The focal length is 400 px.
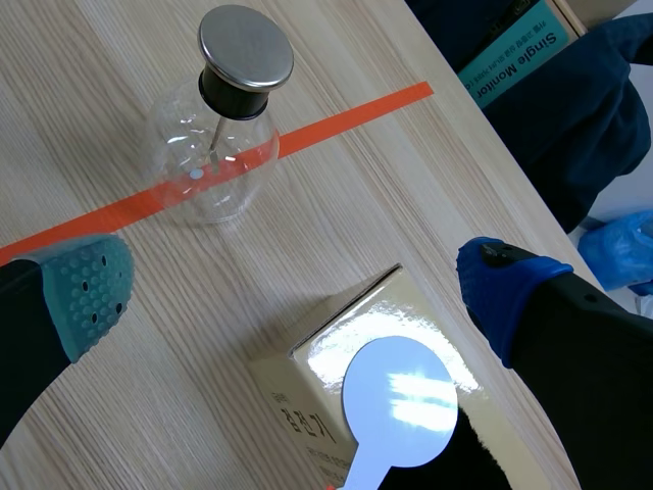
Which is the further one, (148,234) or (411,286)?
(148,234)

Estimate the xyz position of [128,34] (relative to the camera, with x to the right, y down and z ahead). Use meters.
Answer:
(-0.183, -0.186, 0.351)

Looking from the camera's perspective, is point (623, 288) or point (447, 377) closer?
point (447, 377)

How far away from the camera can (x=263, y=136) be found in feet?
0.892

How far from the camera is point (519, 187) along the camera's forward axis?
0.505 metres

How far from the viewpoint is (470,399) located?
0.826 ft

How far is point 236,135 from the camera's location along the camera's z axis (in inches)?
9.81

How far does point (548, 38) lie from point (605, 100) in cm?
10.6

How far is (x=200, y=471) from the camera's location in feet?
0.892

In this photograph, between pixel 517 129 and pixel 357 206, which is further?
pixel 517 129

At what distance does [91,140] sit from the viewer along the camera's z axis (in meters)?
0.311

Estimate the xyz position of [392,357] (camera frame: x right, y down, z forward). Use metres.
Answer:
(0.036, 0.069, 0.239)

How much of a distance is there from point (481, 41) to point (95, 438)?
1.990 feet

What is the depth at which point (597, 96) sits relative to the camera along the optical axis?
1.589 feet

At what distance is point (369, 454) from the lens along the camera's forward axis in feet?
0.706

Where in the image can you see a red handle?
[331, 488]

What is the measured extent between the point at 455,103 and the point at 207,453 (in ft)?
1.529

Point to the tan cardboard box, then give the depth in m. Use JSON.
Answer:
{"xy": [337, 336], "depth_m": 0.231}

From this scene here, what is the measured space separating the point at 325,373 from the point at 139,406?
0.466ft
